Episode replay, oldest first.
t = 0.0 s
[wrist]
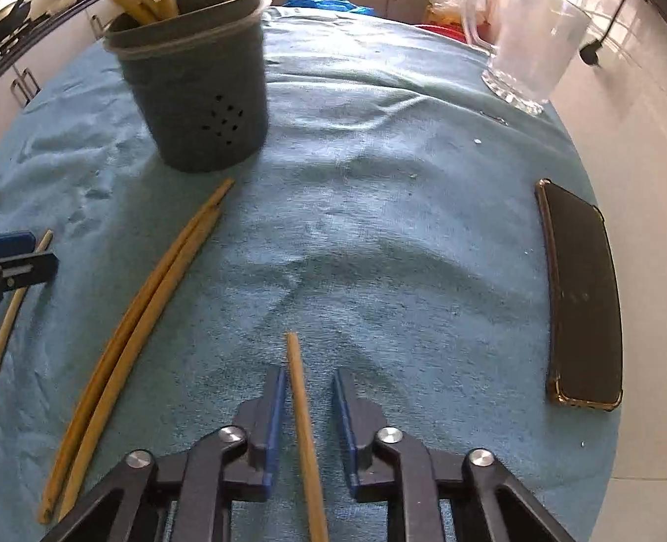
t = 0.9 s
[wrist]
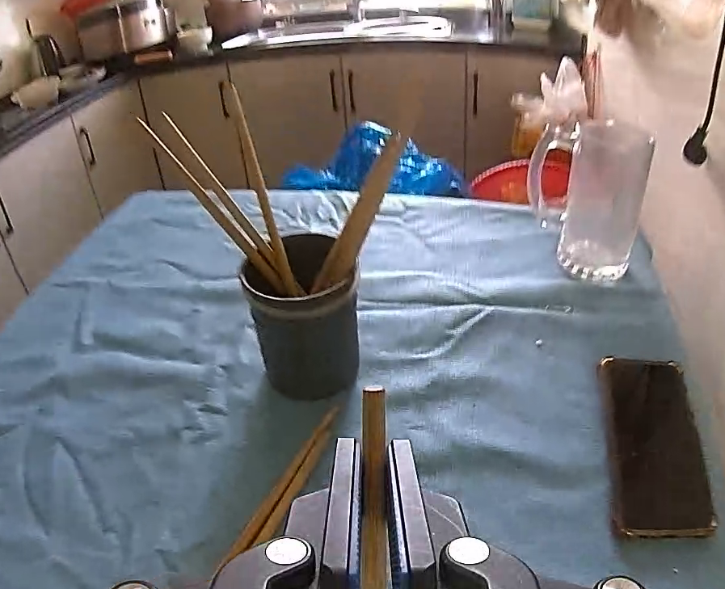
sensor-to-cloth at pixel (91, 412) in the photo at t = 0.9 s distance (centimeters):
36.6
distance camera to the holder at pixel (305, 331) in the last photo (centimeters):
32.8
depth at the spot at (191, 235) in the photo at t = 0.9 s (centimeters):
58.7
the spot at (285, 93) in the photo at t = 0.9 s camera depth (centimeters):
146.0
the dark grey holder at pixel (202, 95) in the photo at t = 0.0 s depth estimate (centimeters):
11.6
